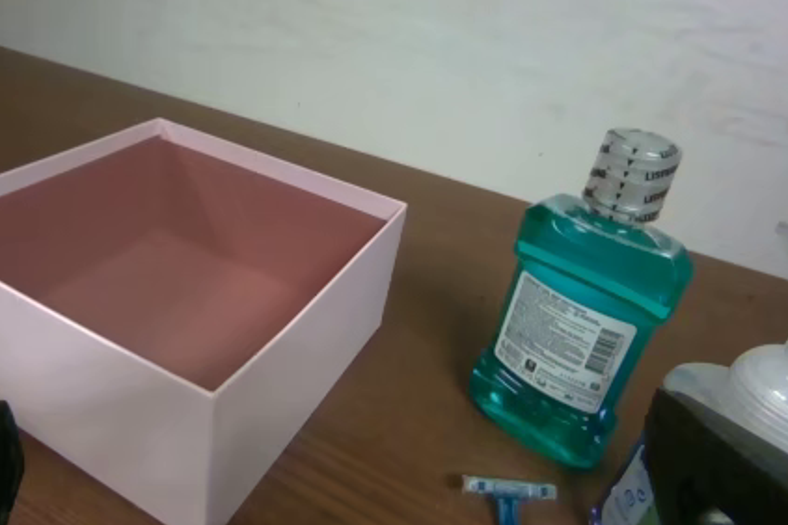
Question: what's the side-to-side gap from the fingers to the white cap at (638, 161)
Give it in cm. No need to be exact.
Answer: From here, 13 cm right.

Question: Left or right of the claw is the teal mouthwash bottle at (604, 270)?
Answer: That's right.

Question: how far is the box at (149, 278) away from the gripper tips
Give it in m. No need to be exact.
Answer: Distance is 0.34 m.

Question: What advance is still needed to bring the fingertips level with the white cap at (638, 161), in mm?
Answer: About 163 mm.

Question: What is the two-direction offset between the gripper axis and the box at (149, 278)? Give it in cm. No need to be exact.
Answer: It's 11 cm left and 14 cm down.

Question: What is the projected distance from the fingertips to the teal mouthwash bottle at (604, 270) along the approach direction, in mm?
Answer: About 160 mm along the axis.

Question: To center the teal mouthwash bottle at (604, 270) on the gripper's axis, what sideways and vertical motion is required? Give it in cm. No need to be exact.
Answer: Shift 13 cm right and 6 cm down.

